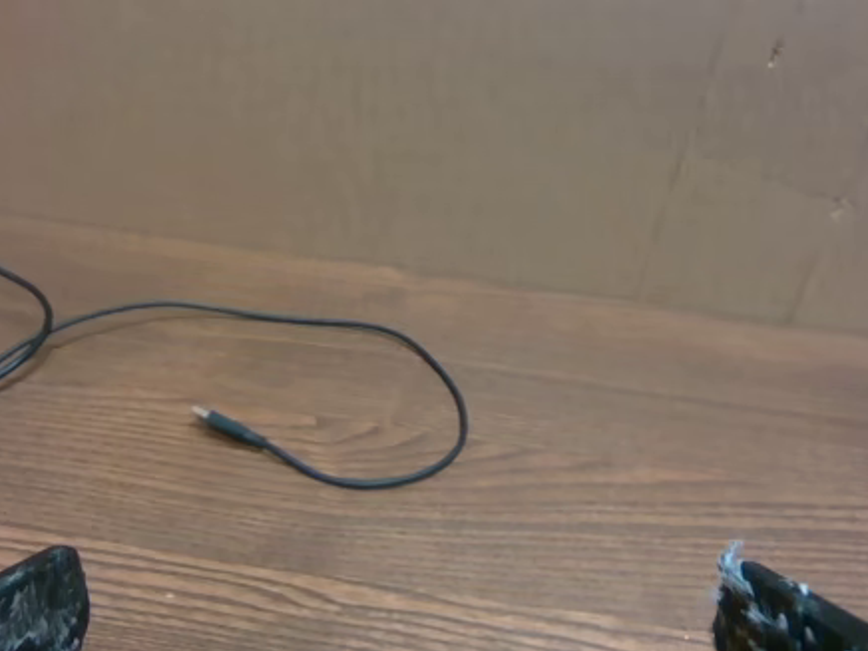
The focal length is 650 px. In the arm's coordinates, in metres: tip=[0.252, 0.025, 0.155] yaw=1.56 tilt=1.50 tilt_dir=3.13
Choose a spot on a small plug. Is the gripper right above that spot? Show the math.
Small plug: at (214, 419)
Spot straight below the gripper: below the picture
Offset right in the picture ≈ -0.101 m
Offset up in the picture ≈ 0.245 m
Picture right, in the arm's axes = (cos(yaw), sin(yaw)) = (cos(1.56), sin(1.56)) = (0.011, 1.000)
Picture up, in the arm's axes = (-sin(yaw), cos(yaw)) = (-1.000, 0.011)
Move = offset right * picture right + offset up * picture up = -0.101 * (0.011, 1.000) + 0.245 * (-1.000, 0.011) = (-0.246, -0.098) m
Goal = tip + move = (0.252, 0.025) + (-0.246, -0.098) = (0.006, -0.073) m
Distance to move = sqrt((-0.246)^2 + (-0.098)^2) = 0.265 m
Lined up (within 0.02 m)? 0.265 >= 0.02, so no
